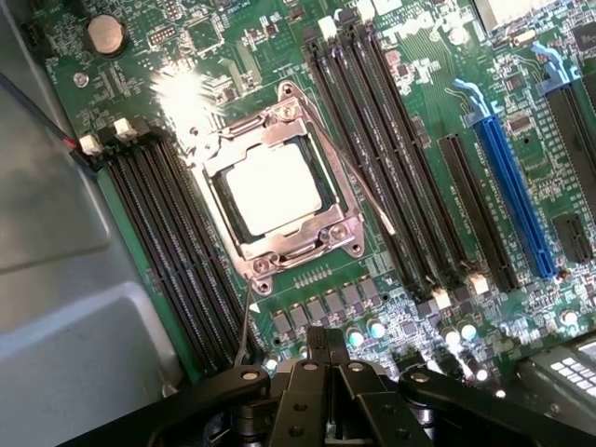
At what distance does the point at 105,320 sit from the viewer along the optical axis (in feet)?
0.566

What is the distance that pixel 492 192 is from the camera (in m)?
0.197

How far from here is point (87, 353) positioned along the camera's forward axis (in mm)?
153

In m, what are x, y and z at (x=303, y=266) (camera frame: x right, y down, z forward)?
(0.003, 0.022, 0.204)

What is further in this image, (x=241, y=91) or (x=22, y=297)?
(x=241, y=91)

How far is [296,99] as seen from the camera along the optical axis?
0.628 ft

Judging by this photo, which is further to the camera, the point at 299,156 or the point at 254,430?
the point at 299,156

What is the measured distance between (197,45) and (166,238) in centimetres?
10.7

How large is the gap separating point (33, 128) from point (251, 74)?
0.364 ft

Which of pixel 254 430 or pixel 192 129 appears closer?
pixel 254 430

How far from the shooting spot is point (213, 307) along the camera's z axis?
0.672 feet

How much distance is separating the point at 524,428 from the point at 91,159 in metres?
0.209

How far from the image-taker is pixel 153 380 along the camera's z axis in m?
0.191

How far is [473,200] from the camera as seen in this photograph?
0.618 feet

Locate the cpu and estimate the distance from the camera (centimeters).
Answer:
(273, 189), 19.4 centimeters

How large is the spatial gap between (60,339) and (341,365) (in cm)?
11.1

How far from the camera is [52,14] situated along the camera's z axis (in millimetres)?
200

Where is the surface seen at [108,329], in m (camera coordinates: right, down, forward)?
(-0.090, 0.048, 0.173)
